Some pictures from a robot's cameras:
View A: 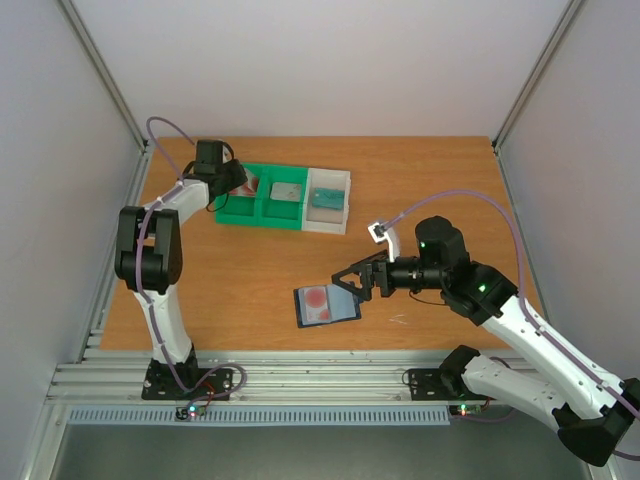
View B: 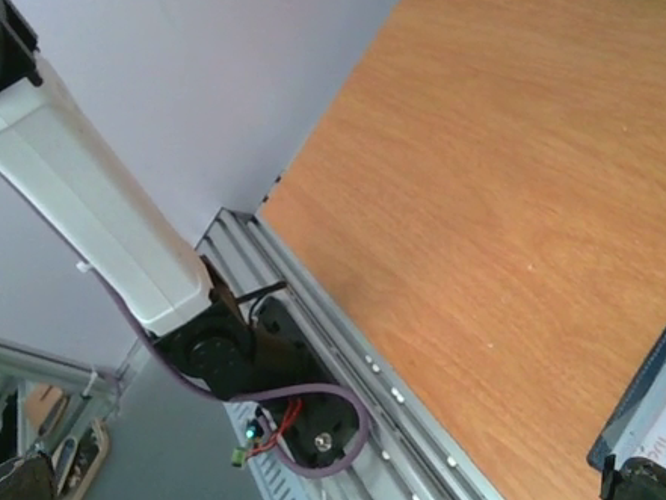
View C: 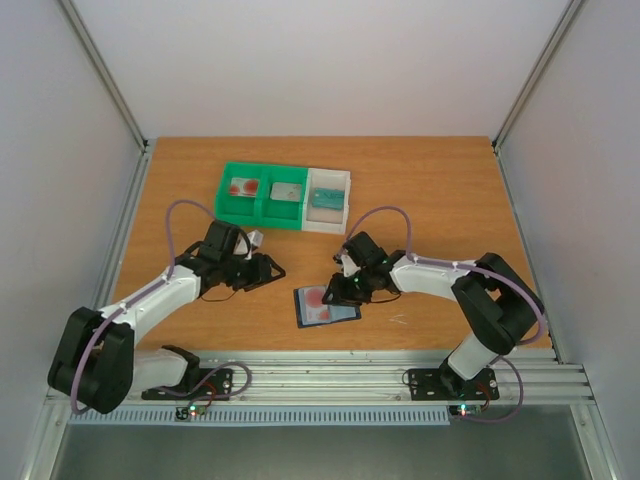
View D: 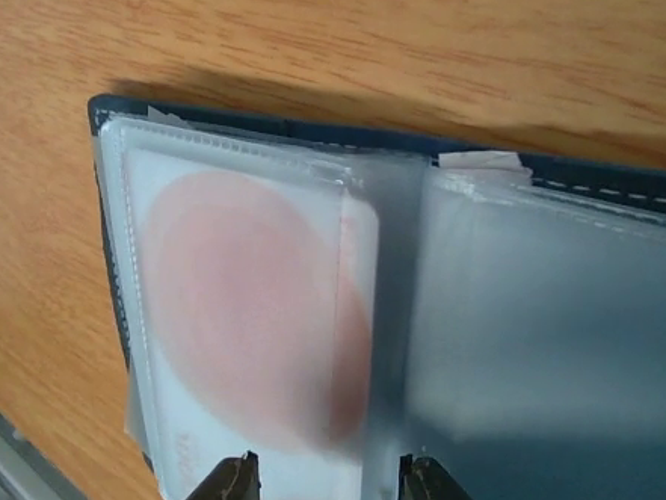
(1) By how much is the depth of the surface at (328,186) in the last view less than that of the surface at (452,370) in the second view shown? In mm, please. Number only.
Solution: 342
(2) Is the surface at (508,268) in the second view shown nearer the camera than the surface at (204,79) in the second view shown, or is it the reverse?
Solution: surface at (508,268) in the second view shown
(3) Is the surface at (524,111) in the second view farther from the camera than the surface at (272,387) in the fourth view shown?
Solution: Yes
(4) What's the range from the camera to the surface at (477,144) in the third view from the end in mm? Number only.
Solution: 499
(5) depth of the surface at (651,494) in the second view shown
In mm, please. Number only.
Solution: 78
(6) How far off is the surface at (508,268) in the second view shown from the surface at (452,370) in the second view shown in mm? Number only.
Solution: 84
